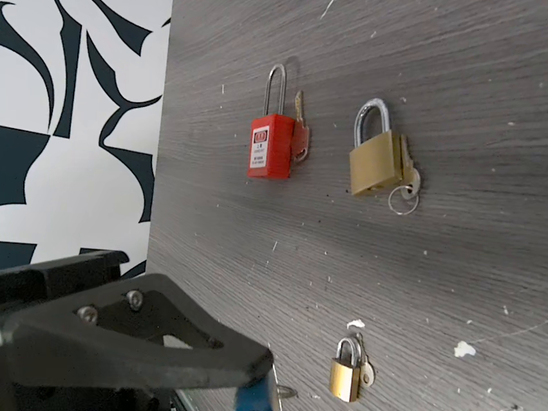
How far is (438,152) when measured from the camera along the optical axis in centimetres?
23.1

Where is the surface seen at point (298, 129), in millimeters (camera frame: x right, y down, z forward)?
(18, -53, 347)

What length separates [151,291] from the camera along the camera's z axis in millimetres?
166

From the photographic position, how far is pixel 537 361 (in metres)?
0.173

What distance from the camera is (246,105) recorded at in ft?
1.432

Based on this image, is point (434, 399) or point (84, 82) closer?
point (434, 399)

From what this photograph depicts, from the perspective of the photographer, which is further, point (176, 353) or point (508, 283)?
point (508, 283)

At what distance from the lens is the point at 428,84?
0.242 m

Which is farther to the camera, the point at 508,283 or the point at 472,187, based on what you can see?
the point at 472,187

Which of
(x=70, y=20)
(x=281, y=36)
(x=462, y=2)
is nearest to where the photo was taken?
(x=462, y=2)

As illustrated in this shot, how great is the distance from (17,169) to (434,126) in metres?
0.657

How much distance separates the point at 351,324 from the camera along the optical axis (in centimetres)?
27.0

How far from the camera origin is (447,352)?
20.9 cm

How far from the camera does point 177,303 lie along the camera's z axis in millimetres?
162

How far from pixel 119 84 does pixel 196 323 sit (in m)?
0.667

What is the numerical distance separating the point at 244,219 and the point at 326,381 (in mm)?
178

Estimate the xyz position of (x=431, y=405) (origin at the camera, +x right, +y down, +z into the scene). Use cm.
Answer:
(8.0, 9.6, 21.3)

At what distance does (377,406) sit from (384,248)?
0.086 metres

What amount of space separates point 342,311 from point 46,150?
600 millimetres

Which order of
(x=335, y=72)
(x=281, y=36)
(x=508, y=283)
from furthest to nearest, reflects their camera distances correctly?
(x=281, y=36), (x=335, y=72), (x=508, y=283)

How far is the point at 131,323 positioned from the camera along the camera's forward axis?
0.520 feet

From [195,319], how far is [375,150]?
0.151 metres

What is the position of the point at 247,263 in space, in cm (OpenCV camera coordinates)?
(-2.6, 5.3, 40.2)
